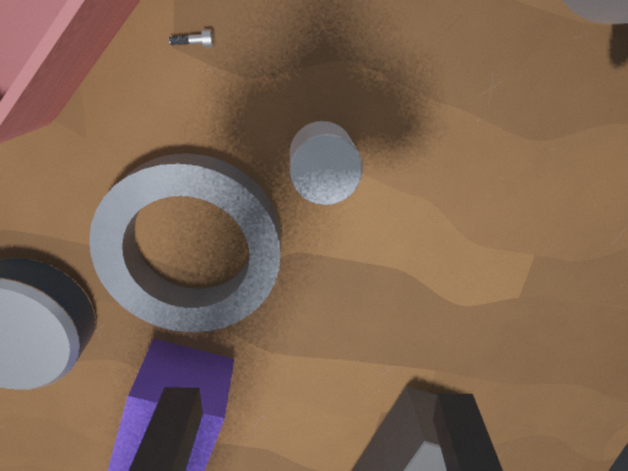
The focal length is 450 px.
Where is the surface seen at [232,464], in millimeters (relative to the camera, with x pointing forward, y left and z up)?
(383, 69, -194)

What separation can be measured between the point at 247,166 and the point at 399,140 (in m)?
0.10

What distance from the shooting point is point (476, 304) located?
0.33m

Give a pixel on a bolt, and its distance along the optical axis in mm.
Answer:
(194, 39), 242 mm

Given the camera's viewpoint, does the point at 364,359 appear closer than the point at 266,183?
No

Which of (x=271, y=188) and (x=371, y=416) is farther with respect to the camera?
(x=371, y=416)

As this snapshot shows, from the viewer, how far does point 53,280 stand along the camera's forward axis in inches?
11.25

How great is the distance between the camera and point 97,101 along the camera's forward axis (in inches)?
10.19

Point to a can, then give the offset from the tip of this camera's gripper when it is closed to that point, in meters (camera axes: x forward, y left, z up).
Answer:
[41, 323], offset (0.137, 0.168, -0.002)

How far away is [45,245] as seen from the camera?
11.55 inches

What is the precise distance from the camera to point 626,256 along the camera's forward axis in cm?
31.9

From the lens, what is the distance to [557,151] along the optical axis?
0.935ft

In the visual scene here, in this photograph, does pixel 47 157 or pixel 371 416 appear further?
pixel 371 416

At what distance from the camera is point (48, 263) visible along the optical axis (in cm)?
29.9

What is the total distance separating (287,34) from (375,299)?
18.3 centimetres

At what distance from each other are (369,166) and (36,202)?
0.685 feet

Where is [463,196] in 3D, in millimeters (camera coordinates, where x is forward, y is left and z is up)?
(294, -97, 25)

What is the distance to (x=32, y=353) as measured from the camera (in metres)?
0.28

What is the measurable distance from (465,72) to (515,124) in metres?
0.05

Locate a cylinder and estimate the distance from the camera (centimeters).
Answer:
(324, 163), 24.1 centimeters

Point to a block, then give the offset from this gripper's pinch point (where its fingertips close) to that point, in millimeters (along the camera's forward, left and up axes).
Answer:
(174, 373), offset (165, 95, -41)
